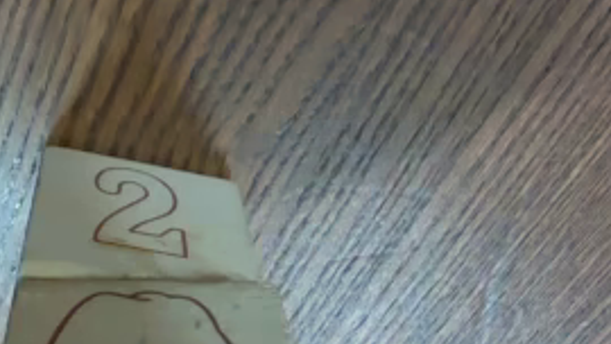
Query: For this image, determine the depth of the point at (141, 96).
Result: 0.106 m
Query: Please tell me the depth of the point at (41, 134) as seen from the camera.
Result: 0.105 m
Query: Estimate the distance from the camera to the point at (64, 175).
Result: 0.099 m
